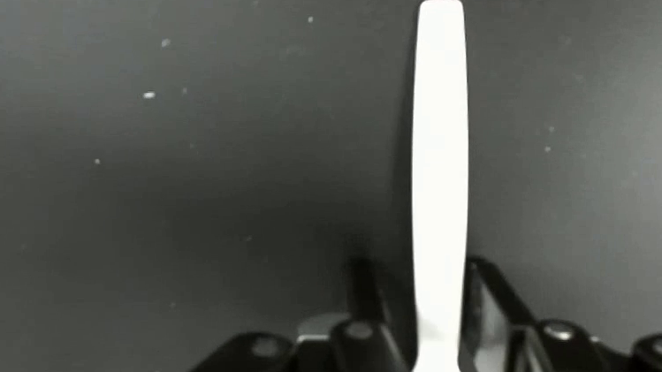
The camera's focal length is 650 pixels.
The white spoon at 441,138 to pixel 521,0, how far? In millimetres, please. Just the number.
Answer:
36
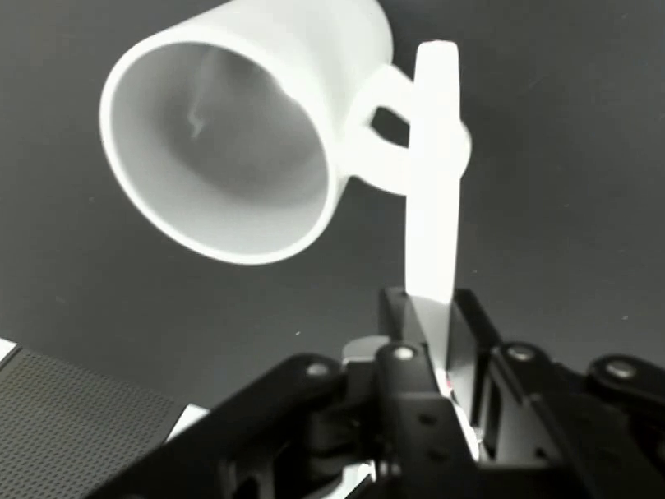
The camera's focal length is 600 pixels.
The mug cup at 319,43 to pixel 630,87, how far? In millimetres, please. Just the number.
Answer:
154
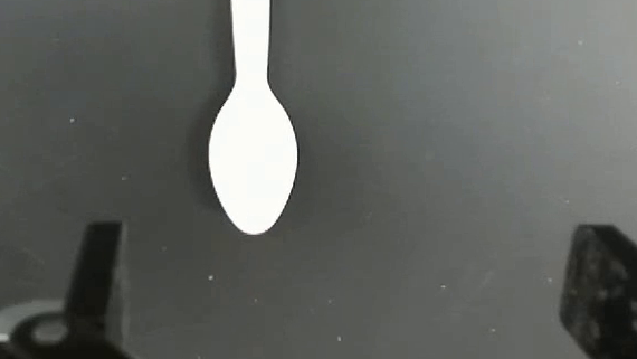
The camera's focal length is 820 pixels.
Pixel 431,129 to the spoon at 249,19, how far? In millimetres, please. Just the number.
Answer:
81
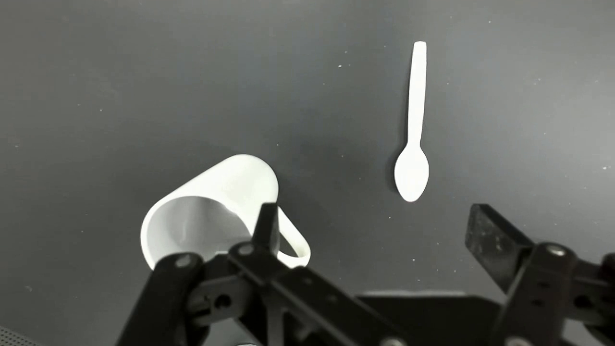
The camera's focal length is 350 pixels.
The slim white oval-bowled spoon at 415,122 to pixel 94,28, how far? In millimetres, please. Just the number.
Answer:
316
